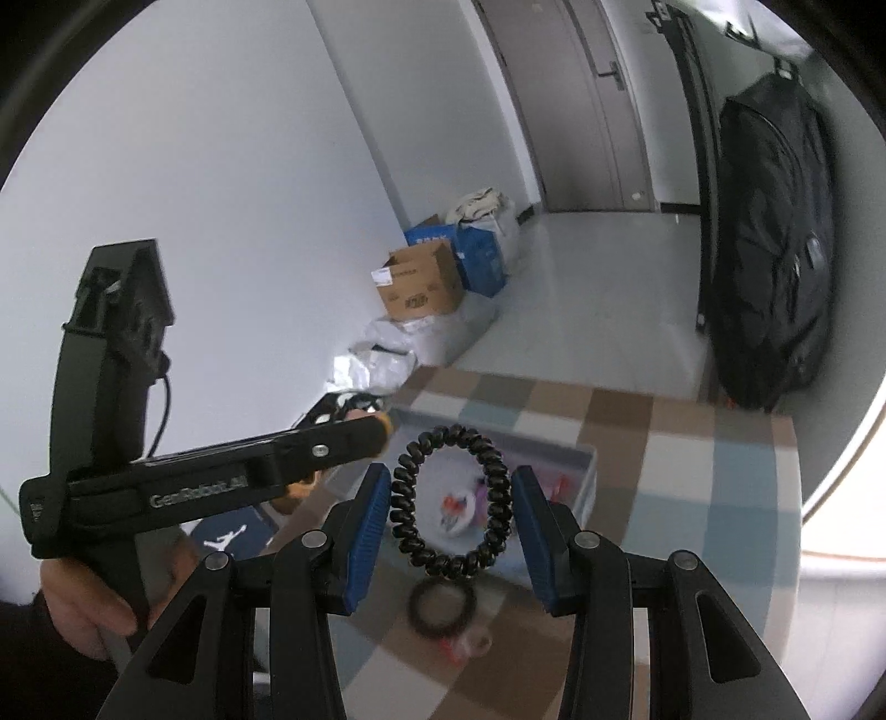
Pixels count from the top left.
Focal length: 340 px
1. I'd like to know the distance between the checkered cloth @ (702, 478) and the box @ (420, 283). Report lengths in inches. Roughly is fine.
41 inches
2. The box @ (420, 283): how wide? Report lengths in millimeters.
288 millimeters
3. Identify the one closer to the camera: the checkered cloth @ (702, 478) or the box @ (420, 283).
the checkered cloth
